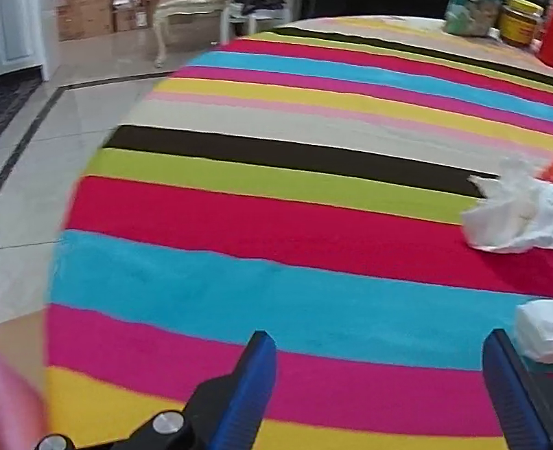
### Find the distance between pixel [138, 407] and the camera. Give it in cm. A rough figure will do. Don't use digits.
Twenty centimetres.

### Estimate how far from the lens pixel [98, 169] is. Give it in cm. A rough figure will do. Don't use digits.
Thirty-six centimetres.

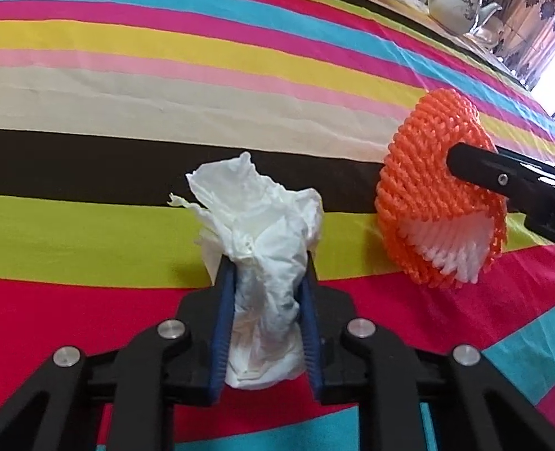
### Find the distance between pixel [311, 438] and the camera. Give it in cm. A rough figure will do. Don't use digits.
Thirteen centimetres.

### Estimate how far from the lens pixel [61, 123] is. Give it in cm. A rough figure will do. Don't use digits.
Sixteen centimetres.

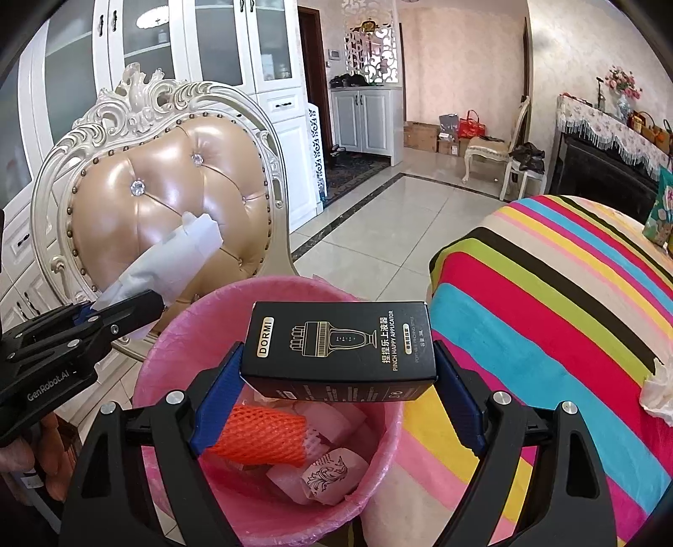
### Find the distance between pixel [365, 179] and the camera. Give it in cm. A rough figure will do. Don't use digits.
Two hundred fifty-three centimetres.

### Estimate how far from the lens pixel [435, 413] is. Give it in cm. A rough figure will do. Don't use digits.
Seventeen centimetres.

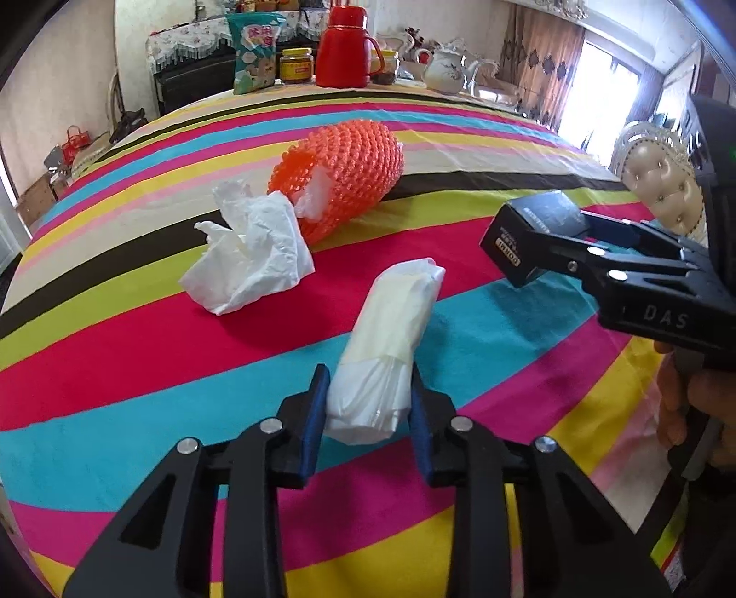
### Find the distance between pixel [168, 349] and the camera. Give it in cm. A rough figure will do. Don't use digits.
Thirteen centimetres.

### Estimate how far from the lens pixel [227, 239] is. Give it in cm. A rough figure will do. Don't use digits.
Thirteen centimetres.

